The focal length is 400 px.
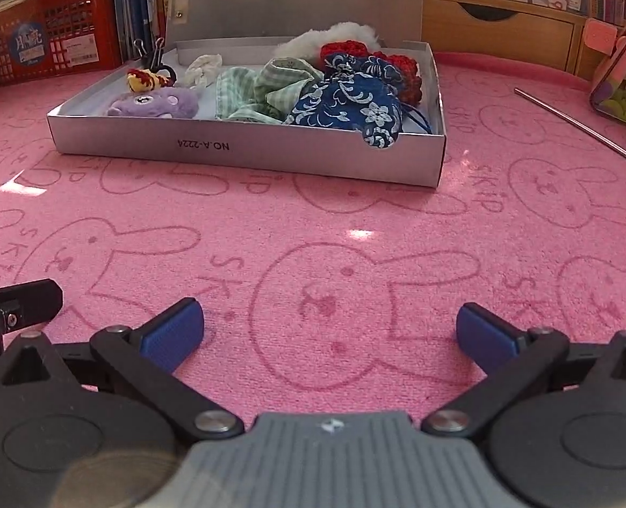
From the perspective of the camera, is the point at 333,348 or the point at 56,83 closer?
the point at 333,348

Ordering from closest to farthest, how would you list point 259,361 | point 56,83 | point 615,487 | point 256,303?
point 615,487
point 259,361
point 256,303
point 56,83

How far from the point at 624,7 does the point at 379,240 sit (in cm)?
51.3

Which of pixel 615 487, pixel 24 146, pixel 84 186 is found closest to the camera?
pixel 615 487

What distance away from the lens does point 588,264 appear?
176 mm

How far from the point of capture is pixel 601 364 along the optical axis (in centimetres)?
6.7

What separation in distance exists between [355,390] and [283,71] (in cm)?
21.1

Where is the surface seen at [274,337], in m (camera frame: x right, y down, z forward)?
(-0.015, 0.033, 0.157)

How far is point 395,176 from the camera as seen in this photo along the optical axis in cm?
23.0

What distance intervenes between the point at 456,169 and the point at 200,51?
335 mm

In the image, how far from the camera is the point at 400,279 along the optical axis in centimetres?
17.9

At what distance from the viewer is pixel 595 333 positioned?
0.14 metres

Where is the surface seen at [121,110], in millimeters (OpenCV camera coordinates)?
(-137, -98, 248)

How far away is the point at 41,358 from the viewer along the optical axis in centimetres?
6.9

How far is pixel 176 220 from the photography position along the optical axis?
21.2cm

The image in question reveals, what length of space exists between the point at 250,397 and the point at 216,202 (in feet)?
0.40

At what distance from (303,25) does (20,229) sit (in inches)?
14.22

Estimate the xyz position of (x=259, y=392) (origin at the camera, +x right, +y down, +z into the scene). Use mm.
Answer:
(-20, 51, 139)

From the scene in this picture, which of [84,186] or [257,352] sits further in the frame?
[84,186]

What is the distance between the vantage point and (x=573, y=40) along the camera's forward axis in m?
0.37

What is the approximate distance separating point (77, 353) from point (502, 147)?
28.9cm

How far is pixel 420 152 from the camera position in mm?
214

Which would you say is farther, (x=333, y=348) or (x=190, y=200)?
(x=190, y=200)
